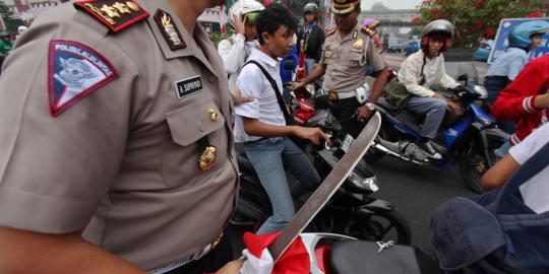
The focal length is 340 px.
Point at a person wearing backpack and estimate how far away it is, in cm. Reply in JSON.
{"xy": [272, 123], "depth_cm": 201.8}
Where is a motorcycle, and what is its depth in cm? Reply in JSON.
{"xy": [344, 201], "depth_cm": 213.8}
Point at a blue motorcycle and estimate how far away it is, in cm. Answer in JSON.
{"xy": [449, 139], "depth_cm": 311.5}
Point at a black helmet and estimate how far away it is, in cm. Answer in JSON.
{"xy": [437, 30], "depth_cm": 305.7}
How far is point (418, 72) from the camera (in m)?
3.194
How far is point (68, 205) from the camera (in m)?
0.842
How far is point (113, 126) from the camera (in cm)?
86.3
